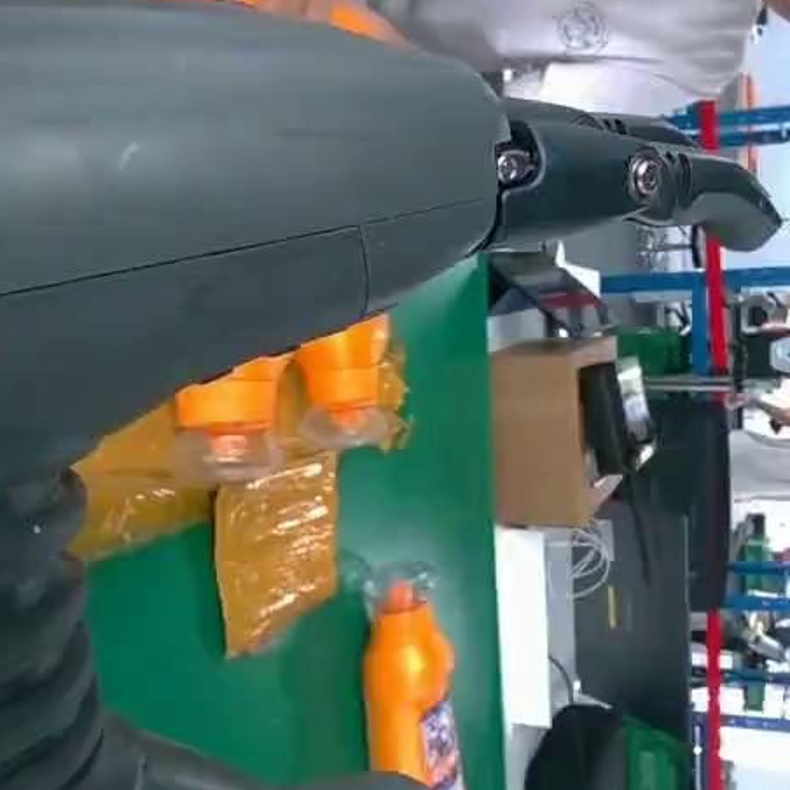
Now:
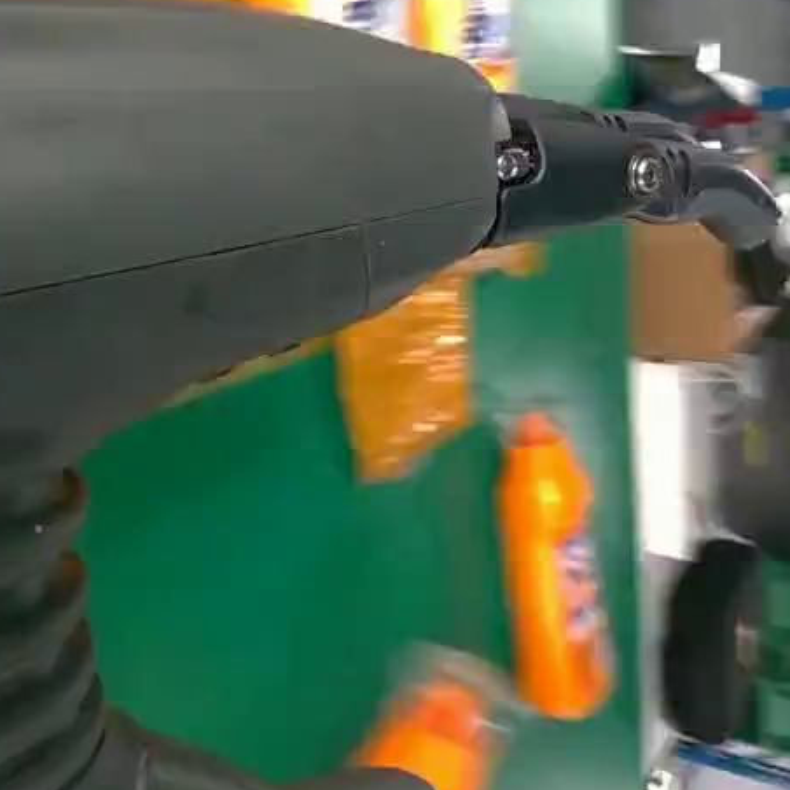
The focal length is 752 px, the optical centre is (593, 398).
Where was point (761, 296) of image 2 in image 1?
[613, 465]
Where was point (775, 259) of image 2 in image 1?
[627, 430]
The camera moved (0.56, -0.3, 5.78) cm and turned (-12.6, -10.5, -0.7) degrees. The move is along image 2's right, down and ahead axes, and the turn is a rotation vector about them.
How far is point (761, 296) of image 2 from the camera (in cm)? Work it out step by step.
Match in image 1: (613, 465)
Lens distortion: small
Without the rotation = (613, 465) rotated by (12.6, 10.5, 0.7) degrees = (754, 299)
Parallax in x = 754 - 761 = -7 px, too small to triangulate
Estimated depth ≈ 76.1 cm
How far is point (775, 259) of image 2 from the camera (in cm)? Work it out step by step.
Match in image 1: (627, 430)
Lens distortion: small
Without the rotation = (627, 430) rotated by (12.6, 10.5, 0.7) degrees = (771, 263)
Parallax in x = 771 - 775 = -4 px, too small to triangulate
Estimated depth ≈ 74.1 cm
